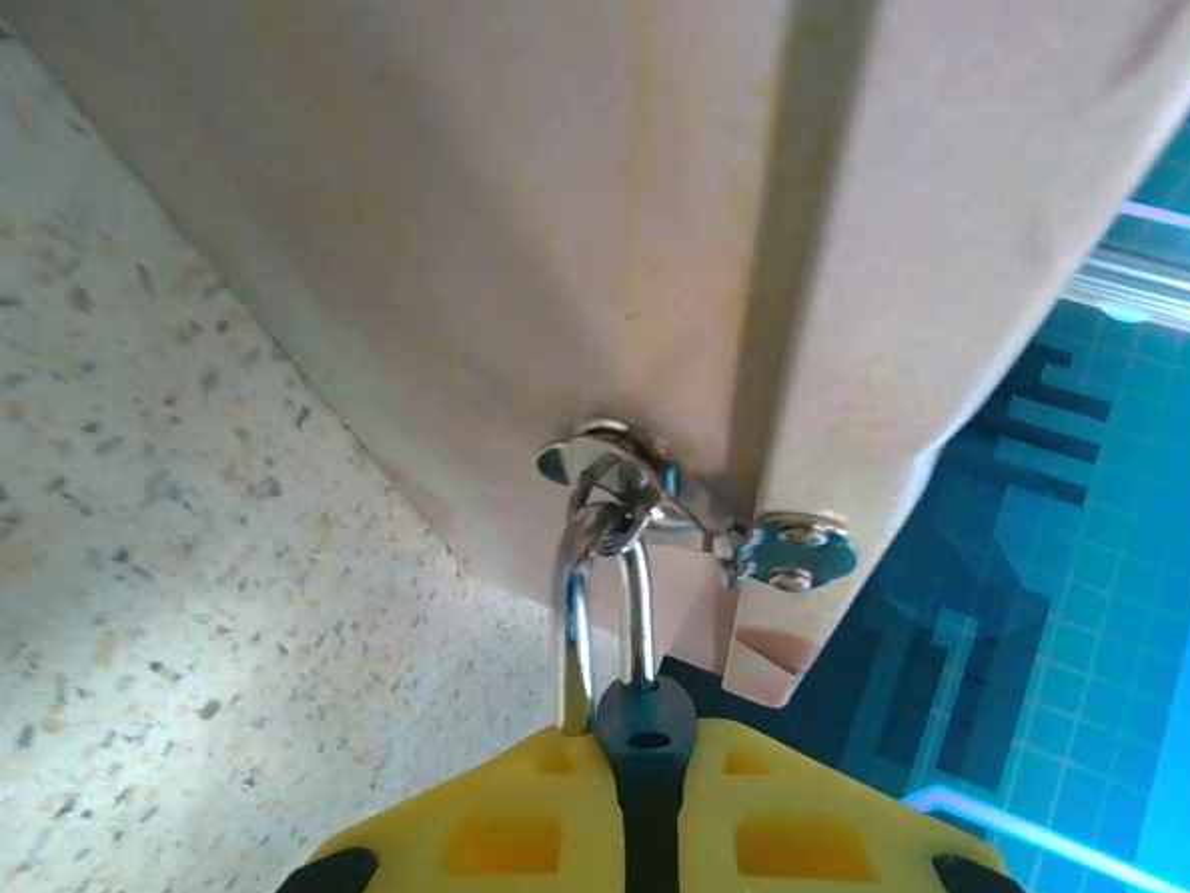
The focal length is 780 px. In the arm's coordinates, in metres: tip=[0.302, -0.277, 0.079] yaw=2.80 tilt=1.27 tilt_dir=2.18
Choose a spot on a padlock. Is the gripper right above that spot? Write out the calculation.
Padlock: pixel (642, 723)
Spot straight below the gripper: (183, 573)
Error right in the image ≈ 0.002 m
Error up in the image ≈ 0.013 m (measured in the arm's xy plane; from this camera angle, the point appears below the landing spot)
Image right, in the arm's axes = (cos(yaw), sin(yaw)) = (cos(2.80), sin(2.80)) = (-0.942, 0.335)
Image up, in the arm's axes = (-sin(yaw), cos(yaw)) = (-0.335, -0.942)
Move = error right * image right + error up * image up = 0.002 * (-0.942, 0.335) + 0.013 * (-0.335, -0.942) = (-0.006, -0.012) m
Target = tip + move = (0.302, -0.277) + (-0.006, -0.012) = (0.296, -0.289) m
Distance to move = sqrt((-0.006)^2 + (-0.012)^2) = 0.013 m
Lined up (within 0.02 m)? 0.013 < 0.02, so yes
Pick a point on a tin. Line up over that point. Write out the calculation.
Tin: pixel (503, 241)
Spot straight below the gripper: (183, 573)
Error right in the image ≈ 0.027 m
Error up in the image ≈ 0.051 m
Image right, in the arm's axes = (cos(yaw), sin(yaw)) = (cos(2.80), sin(2.80)) = (-0.942, 0.335)
Image up, in the arm's axes = (-sin(yaw), cos(yaw)) = (-0.335, -0.942)
Move = error right * image right + error up * image up = 0.027 * (-0.942, 0.335) + 0.051 * (-0.335, -0.942) = (-0.043, -0.039) m
Target = tip + move = (0.302, -0.277) + (-0.043, -0.039) = (0.259, -0.316) m
Distance to move = sqrt((-0.043)^2 + (-0.039)^2) = 0.058 m
Lined up before moving (within 0.02 m)? 0.058 >= 0.02, so no
